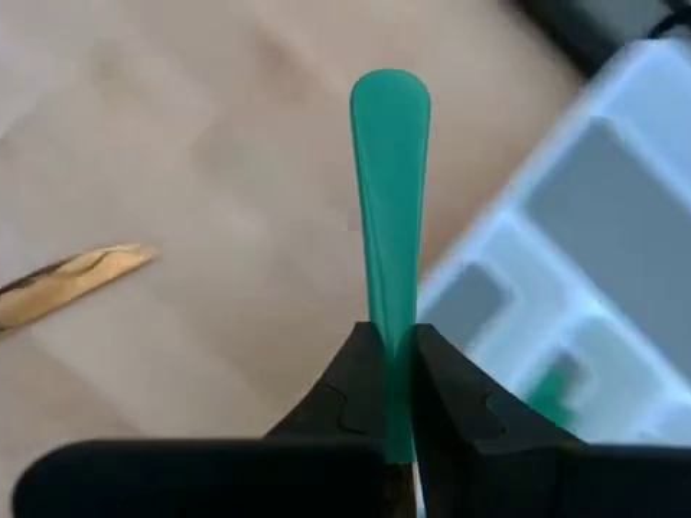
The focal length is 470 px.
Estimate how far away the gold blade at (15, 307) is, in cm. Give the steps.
True span ≈ 2.0 cm
Edges: (5, 286), (24, 324)
Span in pixels = √((24 - 5)² + (324 - 286)²) = 42 px
Distance from the camera = focal length × true span / span in pixels = 470 × 2.0 / 42 = 22.4 cm
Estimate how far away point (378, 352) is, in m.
0.087
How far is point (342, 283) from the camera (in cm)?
23.6
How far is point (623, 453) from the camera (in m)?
0.035
